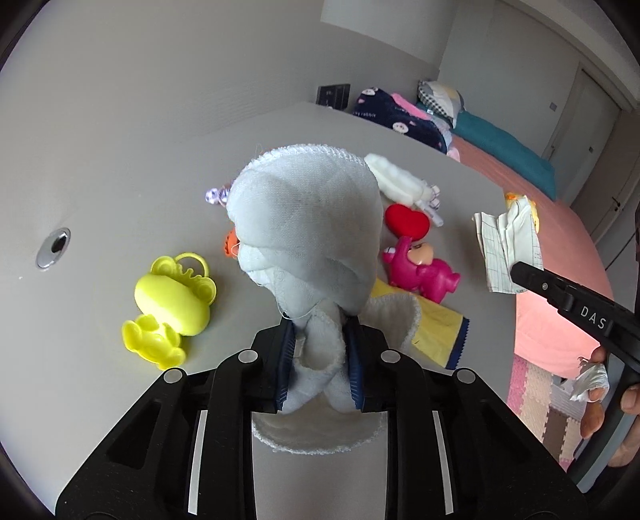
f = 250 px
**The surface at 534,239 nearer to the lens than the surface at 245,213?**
no

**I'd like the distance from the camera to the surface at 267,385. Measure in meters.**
0.067

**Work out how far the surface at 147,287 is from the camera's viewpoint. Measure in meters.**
0.125

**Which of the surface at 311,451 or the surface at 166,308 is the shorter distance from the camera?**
surface at 311,451

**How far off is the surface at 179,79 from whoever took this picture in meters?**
0.239

